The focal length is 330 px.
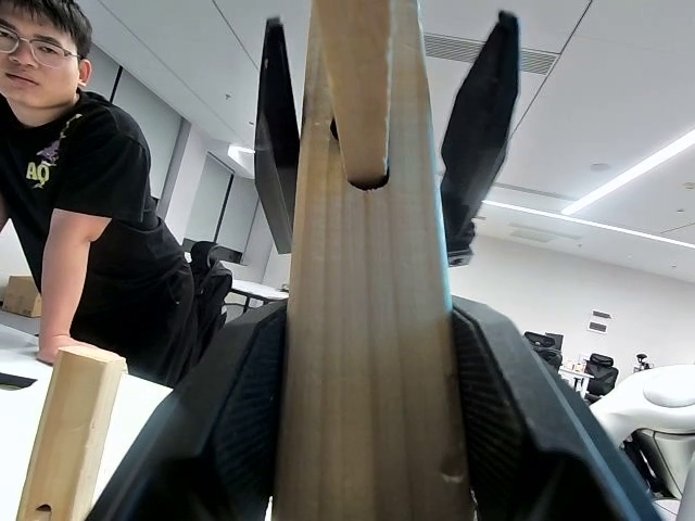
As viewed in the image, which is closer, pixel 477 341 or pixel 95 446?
pixel 477 341

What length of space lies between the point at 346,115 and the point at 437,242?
0.119 feet

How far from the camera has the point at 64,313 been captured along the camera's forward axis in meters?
0.722

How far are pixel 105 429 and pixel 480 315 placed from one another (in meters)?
0.272

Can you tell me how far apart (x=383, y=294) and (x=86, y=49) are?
102.0 cm

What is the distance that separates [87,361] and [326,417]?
0.732ft

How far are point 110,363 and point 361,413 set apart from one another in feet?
0.739

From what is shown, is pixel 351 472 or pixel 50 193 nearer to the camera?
pixel 351 472

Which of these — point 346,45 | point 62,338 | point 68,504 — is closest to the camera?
point 346,45

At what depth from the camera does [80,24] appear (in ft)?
2.208

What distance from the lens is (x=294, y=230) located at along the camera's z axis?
0.290 ft

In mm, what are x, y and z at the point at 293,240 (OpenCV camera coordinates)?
(-18, -11, 88)

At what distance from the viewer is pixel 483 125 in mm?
100

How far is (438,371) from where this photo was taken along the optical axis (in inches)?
2.85

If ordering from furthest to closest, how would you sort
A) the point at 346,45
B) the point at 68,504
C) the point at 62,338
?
the point at 62,338, the point at 68,504, the point at 346,45

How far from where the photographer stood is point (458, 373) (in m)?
0.072

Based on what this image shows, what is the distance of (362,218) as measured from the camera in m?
0.085

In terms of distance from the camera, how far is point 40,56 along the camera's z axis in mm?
634

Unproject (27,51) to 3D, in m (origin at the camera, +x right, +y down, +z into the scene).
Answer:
(-0.640, -0.447, 0.615)

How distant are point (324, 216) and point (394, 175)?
2.2 centimetres

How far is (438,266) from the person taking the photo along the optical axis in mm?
81

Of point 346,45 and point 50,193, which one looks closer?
point 346,45

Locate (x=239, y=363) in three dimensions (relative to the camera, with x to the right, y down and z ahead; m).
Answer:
(-0.022, 0.015, 0.061)
